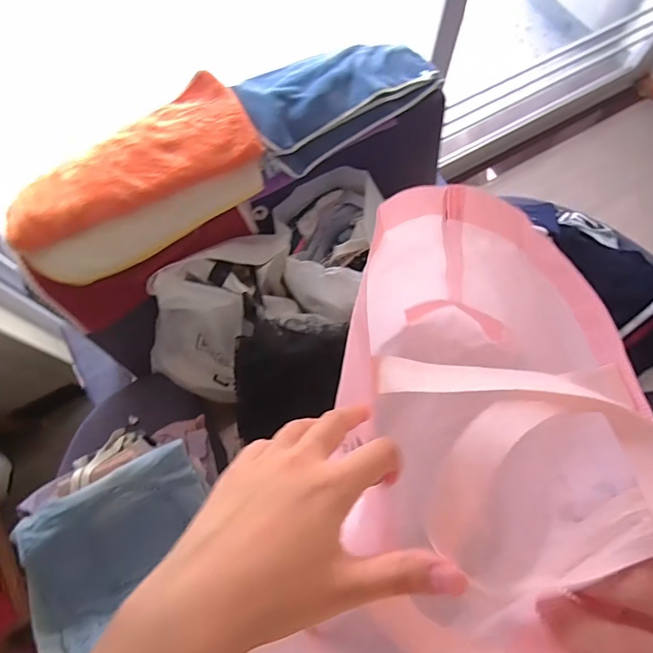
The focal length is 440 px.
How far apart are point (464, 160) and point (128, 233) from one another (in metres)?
1.60

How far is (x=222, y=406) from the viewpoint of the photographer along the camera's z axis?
2.983ft

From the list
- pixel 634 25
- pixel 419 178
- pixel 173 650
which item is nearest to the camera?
pixel 173 650

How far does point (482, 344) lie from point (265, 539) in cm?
35.1

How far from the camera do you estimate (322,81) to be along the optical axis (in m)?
0.70

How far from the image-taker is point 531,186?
1.90 meters

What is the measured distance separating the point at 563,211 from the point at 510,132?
101.1 cm

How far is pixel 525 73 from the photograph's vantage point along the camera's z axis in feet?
5.28

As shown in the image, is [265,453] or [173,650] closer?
[173,650]

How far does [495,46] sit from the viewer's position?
72.78 inches

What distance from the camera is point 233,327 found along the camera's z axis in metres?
0.73

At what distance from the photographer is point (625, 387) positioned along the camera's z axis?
0.731 feet

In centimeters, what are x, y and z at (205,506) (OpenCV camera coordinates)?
(-6.1, 9.0, 22.2)

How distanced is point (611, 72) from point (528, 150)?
14.11 inches

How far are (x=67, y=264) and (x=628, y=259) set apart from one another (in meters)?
0.91

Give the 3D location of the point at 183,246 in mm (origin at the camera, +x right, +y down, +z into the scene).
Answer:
(-230, -129, 716)

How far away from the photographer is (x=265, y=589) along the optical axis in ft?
0.62

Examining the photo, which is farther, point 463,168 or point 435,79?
point 463,168

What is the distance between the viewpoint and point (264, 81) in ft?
2.28

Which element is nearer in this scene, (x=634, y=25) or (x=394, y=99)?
(x=394, y=99)

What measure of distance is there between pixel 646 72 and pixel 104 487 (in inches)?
79.25

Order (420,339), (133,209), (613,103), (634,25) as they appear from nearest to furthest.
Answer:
1. (420,339)
2. (133,209)
3. (634,25)
4. (613,103)

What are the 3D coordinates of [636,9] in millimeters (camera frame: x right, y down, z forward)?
(1038, -1062, 1489)
